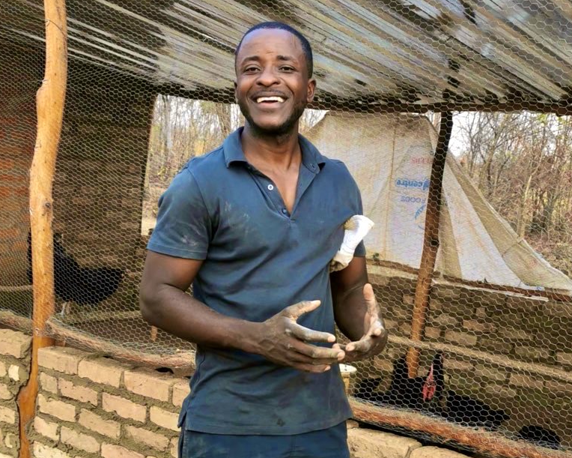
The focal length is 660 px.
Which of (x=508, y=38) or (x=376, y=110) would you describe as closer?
(x=508, y=38)

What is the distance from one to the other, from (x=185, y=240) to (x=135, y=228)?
213 inches

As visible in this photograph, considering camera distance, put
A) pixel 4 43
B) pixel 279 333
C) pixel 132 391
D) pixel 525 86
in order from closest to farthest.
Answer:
1. pixel 279 333
2. pixel 132 391
3. pixel 525 86
4. pixel 4 43

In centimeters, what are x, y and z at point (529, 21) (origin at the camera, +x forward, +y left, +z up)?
(308, -115, 98)

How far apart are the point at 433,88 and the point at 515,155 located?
18.8 ft

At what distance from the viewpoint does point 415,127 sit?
5.47m

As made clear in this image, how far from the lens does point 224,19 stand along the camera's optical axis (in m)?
3.78

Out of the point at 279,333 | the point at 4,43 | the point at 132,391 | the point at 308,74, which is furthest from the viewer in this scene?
the point at 4,43

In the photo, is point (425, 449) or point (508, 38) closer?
point (425, 449)

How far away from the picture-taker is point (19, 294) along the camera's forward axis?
555 centimetres

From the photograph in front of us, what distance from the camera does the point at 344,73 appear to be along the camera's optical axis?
445 cm

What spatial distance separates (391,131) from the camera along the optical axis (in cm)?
557

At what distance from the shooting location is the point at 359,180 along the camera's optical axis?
19.0 ft

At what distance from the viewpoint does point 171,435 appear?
2.99m

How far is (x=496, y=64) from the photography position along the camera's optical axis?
12.4 ft

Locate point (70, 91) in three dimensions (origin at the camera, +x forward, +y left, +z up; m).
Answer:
(5.91, 1.92, 1.22)

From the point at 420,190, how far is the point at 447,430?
328 centimetres

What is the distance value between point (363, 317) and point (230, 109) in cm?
838

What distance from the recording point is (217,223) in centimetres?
147

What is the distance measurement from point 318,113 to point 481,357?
4.97m

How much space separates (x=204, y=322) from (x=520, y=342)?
4.95 meters

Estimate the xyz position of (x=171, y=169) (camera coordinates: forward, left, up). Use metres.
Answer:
(11.19, 1.94, 1.00)

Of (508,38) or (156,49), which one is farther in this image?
(156,49)
